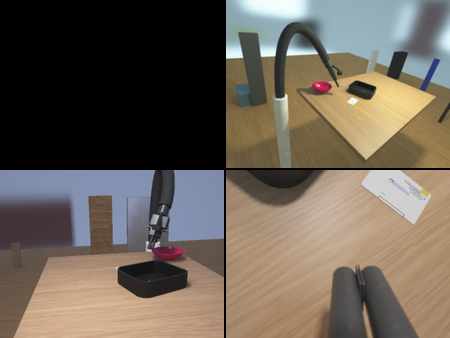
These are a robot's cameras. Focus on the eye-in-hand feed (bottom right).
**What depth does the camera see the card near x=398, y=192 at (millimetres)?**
187

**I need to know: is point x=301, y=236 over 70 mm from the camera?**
yes

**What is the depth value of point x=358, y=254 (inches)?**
6.5

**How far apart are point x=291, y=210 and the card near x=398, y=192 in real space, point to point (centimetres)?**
13.7

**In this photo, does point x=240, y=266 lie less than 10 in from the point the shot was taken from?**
yes

